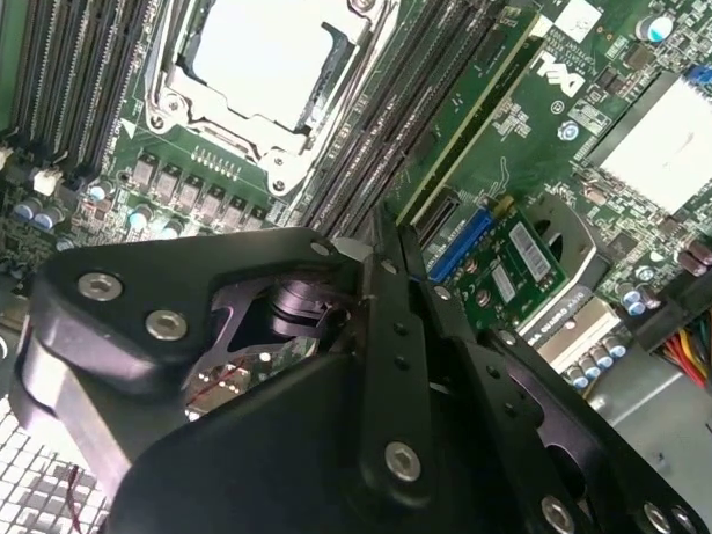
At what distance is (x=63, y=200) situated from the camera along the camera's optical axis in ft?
0.686

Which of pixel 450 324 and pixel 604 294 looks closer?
pixel 450 324

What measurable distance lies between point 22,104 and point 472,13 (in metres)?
0.181

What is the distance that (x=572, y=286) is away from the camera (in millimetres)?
147

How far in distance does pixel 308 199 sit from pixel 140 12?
0.095 meters

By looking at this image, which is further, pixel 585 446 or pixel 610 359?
pixel 610 359

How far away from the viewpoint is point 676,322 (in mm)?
216

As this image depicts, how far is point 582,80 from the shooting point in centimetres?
17.7

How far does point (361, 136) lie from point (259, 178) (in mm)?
49

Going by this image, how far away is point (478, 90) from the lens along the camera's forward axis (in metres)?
0.156

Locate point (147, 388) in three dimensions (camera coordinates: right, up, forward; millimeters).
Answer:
(-31, -18, 69)

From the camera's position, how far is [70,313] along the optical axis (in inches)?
2.61

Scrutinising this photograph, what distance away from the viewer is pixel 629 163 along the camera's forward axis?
184mm

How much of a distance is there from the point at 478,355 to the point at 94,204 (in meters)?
0.190

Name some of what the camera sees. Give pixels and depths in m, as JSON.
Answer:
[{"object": "blue connector", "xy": [461, 247], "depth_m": 0.208}, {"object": "small green card", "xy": [507, 277], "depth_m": 0.171}, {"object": "CPU socket", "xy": [265, 56], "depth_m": 0.168}, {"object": "pale heatsink", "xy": [669, 148], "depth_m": 0.180}]

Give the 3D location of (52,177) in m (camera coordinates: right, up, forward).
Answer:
(-0.125, 0.037, 0.186)

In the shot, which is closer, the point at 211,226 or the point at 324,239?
the point at 324,239

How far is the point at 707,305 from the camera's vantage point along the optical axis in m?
0.206
